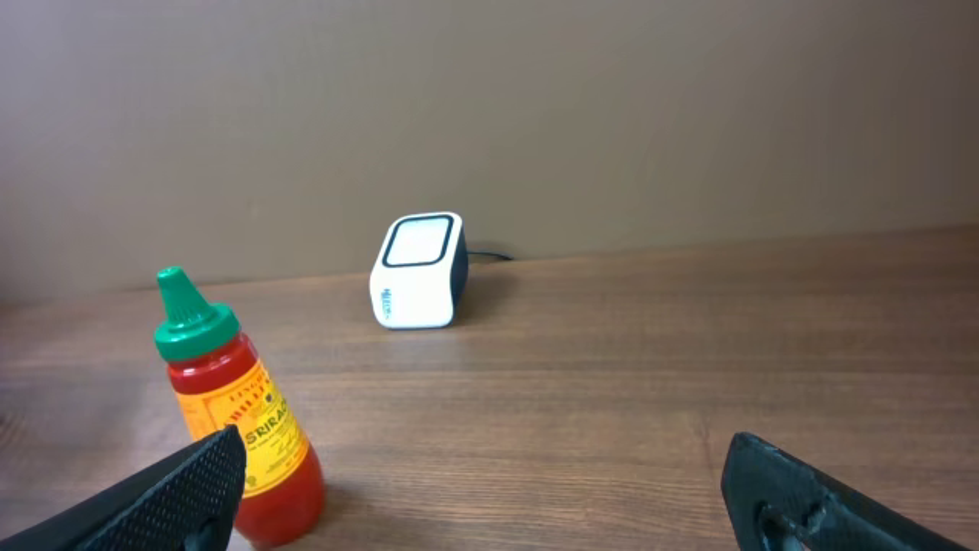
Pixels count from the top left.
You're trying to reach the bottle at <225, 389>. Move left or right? Left for the bottle at <225, 389>.
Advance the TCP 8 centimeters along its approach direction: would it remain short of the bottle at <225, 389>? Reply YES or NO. YES
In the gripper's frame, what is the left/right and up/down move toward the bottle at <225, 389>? It's 13.9 centimeters to the left and 9.4 centimeters down in the gripper's frame.
